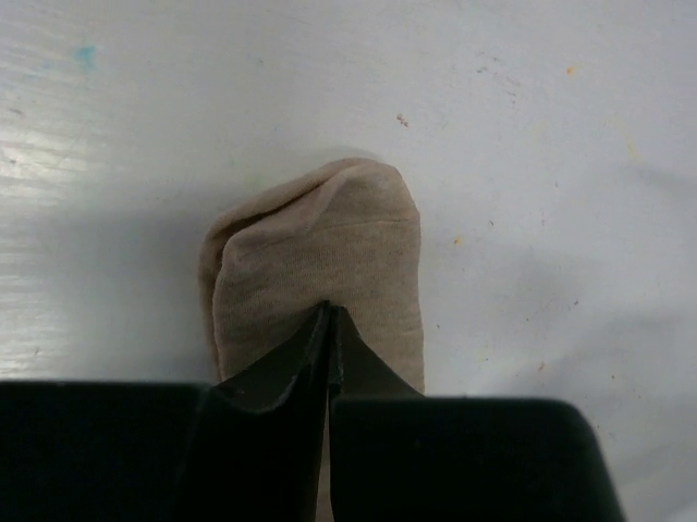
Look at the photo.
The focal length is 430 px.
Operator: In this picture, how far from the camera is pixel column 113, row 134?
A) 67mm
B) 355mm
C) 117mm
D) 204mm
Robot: C
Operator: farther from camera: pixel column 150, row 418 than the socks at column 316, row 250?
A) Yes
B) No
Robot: B
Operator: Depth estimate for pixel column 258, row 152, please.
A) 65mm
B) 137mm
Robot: B
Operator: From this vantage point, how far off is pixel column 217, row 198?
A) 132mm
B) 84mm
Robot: A
